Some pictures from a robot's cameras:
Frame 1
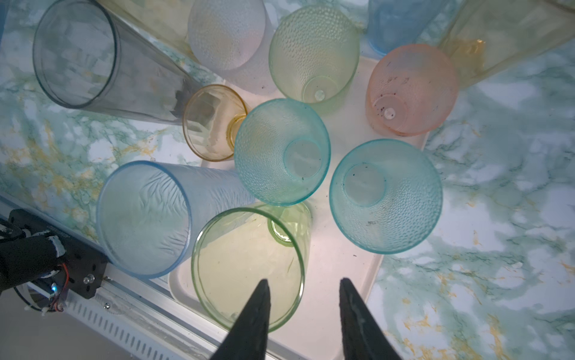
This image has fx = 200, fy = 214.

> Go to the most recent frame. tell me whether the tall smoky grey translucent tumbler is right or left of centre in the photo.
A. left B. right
A
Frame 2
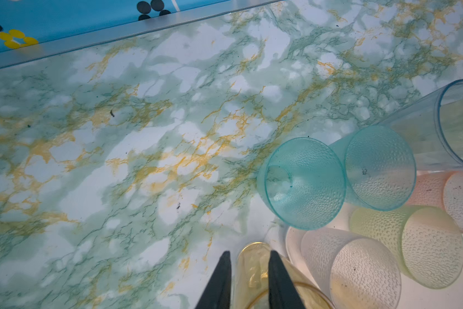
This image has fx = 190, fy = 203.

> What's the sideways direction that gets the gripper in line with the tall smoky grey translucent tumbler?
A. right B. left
A
